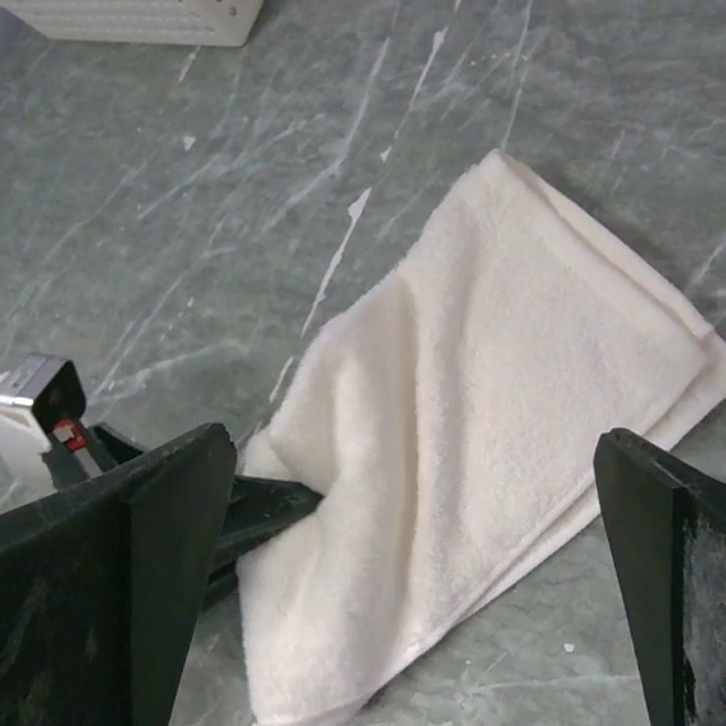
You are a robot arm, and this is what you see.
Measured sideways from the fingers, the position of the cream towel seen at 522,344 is 4.5 centimetres to the right.
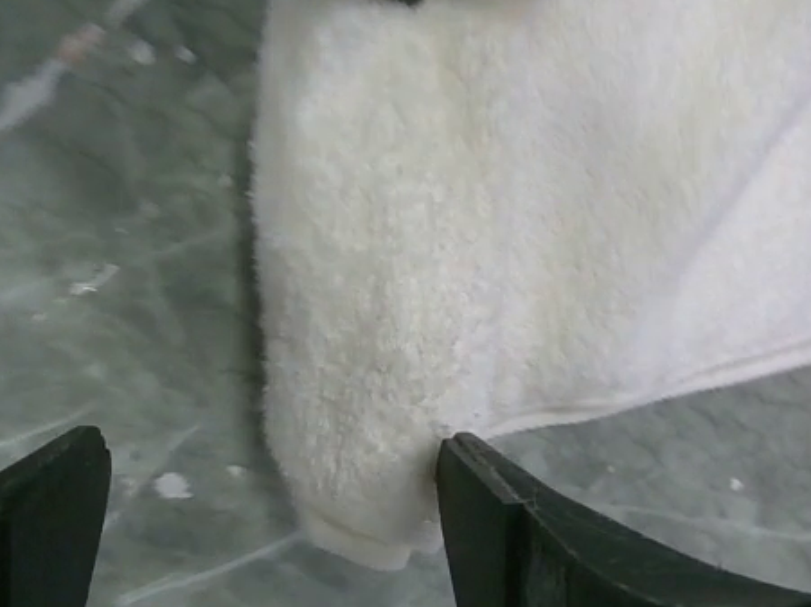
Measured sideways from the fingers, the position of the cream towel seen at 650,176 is 8.6 centimetres to the right.
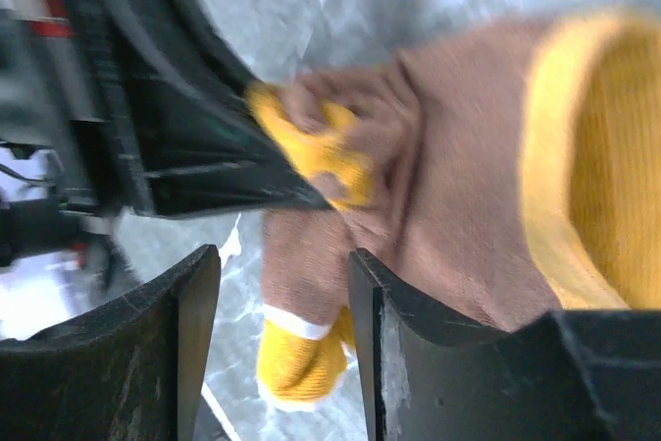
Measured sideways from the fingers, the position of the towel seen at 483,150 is 7.0 centimetres to the right.
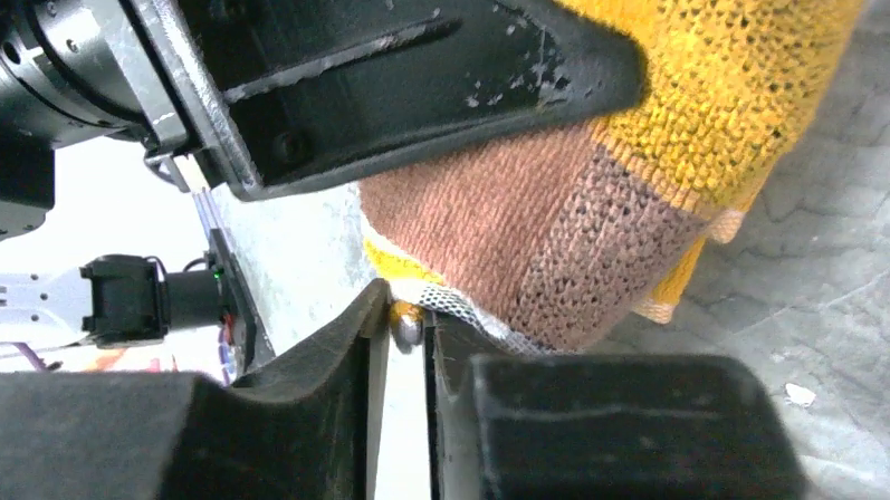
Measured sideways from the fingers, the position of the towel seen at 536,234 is 2.8 centimetres to the right.
